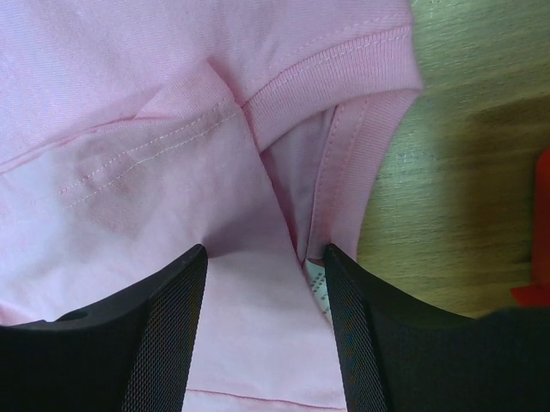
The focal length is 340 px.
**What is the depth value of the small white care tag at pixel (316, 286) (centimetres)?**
around 15.8 centimetres

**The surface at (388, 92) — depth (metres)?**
around 0.118 metres

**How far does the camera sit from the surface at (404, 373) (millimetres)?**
around 58 millimetres

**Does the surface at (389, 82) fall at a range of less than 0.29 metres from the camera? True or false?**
true

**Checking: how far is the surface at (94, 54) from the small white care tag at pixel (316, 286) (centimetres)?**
around 13.1 centimetres

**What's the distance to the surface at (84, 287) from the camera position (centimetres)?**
around 17.8 centimetres

